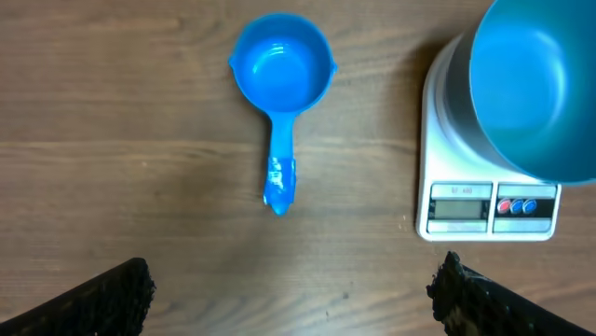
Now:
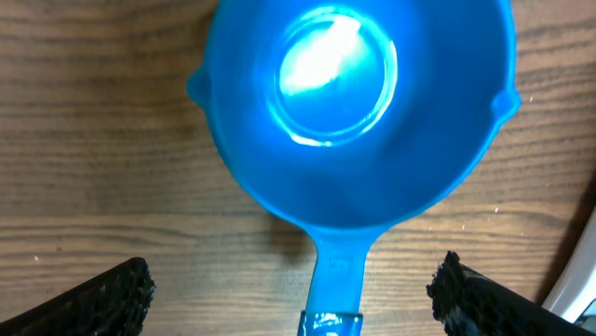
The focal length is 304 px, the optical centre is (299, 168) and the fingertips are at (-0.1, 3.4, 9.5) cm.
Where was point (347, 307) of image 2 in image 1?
[287, 155]
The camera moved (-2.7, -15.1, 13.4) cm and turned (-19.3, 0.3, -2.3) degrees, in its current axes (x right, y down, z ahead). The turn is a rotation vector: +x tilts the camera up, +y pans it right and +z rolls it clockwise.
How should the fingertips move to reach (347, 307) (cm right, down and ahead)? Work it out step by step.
In image 1: (287, 155)
Lens distortion: small
Corrected for the turn = (287, 155) rotated by (19.3, -0.3, 2.3) degrees = (287, 46)
Parallax in y = 46 − 307 = -261 px
Pixels from centre = 46 − 168 = -122 px
Depth = (focal length × move down − pixels from centre × move ahead) / parallax = (304 × (-15.1) − (-122) × 13.4) / (-261) = (-4590.4 − (-1634.8)) / (-261) = -2955.6 / (-261) = 11.3 cm
Right of the camera = (x − centre x) × depth / focal length = (347 − 299) × 11.3 / 304 = 1.8 cm
Down from the camera = (y − centre y) × depth / focal length = (307 − 168) × 11.3 / 304 = 5.2 cm
Offset = (right, down, depth) − fingertips = (1.8, 5.2, 11.3) − (-0.1, 3.4, 9.5) = (1.9, 1.8, 1.8) cm
Would the fingertips close on that exact spot? no
